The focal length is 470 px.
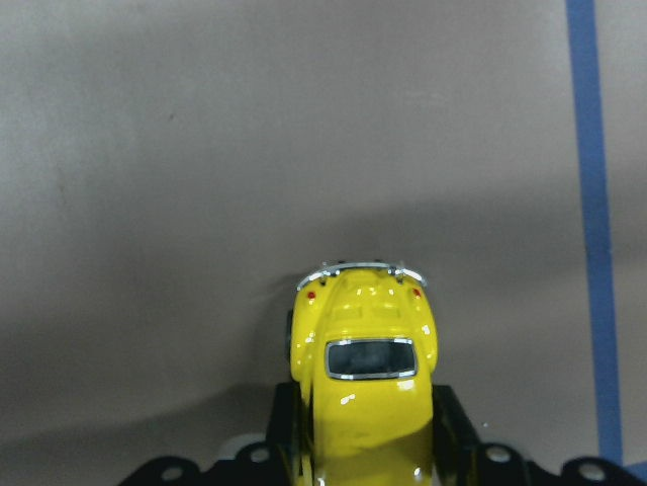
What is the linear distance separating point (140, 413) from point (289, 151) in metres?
0.110

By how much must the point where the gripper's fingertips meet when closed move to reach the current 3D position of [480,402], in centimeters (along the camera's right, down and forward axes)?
(4.8, 0.4, 2.4)

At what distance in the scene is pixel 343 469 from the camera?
107 millimetres

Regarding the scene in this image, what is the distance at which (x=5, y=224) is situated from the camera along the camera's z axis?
0.157 m

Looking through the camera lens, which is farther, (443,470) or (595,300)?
(595,300)

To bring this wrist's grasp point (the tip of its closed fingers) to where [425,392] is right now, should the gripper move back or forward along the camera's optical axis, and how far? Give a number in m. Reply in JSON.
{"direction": "back", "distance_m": 0.029}

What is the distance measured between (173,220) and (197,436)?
0.269ft

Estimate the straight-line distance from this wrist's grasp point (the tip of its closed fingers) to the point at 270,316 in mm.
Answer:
47

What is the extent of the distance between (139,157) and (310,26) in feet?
0.235

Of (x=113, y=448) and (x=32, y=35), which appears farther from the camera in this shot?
(x=113, y=448)

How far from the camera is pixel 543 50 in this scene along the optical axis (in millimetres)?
163

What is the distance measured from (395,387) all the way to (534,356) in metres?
0.080

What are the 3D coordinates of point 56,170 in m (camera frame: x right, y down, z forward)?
(-0.090, -0.025, 0.156)

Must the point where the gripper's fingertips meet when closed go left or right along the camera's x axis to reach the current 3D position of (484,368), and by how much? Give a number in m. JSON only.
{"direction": "right", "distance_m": 0.049}

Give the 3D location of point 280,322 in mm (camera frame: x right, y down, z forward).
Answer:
(-17, 28, 171)

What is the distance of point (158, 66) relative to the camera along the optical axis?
0.153 metres

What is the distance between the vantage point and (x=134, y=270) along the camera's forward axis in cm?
16.4

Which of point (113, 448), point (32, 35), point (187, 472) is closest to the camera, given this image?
point (187, 472)

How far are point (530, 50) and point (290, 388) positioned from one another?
0.139 metres

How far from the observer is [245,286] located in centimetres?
16.8

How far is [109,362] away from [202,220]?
0.062 metres

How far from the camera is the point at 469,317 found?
6.99 inches

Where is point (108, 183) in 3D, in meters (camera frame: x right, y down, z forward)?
(-0.073, -0.021, 0.158)

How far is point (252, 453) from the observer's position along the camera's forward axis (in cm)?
10.9

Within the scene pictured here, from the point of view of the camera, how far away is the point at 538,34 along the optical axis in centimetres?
16.2

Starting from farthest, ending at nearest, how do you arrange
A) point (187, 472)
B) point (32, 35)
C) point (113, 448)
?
point (113, 448), point (32, 35), point (187, 472)

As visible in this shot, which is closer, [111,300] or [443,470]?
[443,470]
